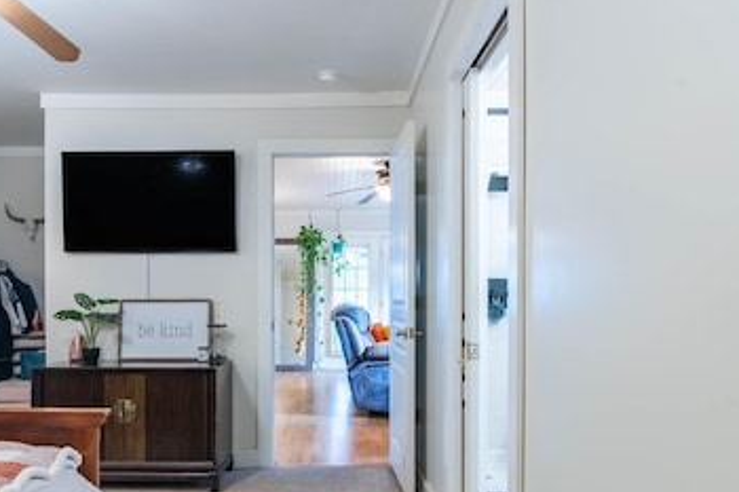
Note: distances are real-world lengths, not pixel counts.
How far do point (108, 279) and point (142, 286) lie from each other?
0.74 feet

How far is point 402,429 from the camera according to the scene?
3.28 meters

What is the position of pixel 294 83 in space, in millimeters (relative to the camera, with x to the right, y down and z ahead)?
(-476, -978, 3724)

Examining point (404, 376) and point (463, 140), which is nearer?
point (463, 140)

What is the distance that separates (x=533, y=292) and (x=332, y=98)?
109 inches

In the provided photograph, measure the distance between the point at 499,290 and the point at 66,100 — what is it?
2.99 meters

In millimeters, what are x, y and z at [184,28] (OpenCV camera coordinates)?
(-901, -1032, 2908)

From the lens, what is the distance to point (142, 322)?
12.2 feet

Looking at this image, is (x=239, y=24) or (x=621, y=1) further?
(x=239, y=24)

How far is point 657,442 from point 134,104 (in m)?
3.75

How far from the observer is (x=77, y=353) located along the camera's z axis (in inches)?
137

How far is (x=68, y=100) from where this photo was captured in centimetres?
381

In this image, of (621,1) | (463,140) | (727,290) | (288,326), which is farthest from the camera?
(288,326)

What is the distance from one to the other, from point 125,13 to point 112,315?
1.85 m

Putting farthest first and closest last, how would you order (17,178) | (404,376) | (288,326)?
(288,326) → (17,178) → (404,376)

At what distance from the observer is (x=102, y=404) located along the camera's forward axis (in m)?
3.20

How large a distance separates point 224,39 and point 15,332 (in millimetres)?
3047

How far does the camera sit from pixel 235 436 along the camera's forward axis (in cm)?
373

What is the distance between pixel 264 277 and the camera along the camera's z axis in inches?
150

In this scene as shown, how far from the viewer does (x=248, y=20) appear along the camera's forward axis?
2845mm

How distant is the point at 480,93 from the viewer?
258cm

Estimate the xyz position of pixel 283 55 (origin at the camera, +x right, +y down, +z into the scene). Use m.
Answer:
(-0.48, -1.01, 3.29)

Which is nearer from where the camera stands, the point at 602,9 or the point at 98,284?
the point at 602,9
